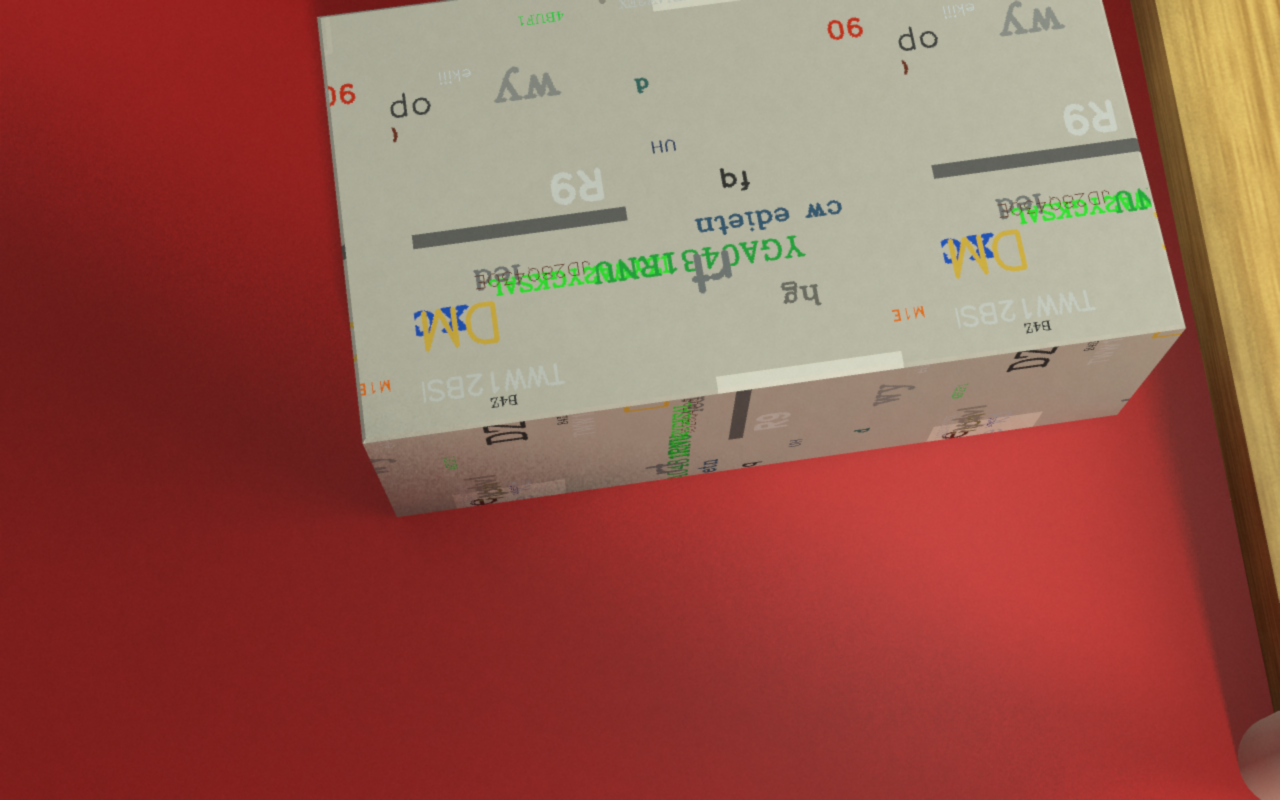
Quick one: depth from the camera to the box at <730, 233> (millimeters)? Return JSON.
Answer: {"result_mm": 391}
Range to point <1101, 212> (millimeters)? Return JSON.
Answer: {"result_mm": 393}
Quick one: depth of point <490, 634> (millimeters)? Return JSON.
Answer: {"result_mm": 424}
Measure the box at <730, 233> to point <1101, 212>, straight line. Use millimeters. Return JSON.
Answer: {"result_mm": 78}
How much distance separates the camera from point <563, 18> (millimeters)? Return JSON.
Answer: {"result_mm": 407}
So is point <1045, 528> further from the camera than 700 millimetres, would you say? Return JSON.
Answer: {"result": false}
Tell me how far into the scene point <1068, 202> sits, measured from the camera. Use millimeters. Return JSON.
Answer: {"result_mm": 394}
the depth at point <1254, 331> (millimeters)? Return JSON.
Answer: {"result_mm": 430}
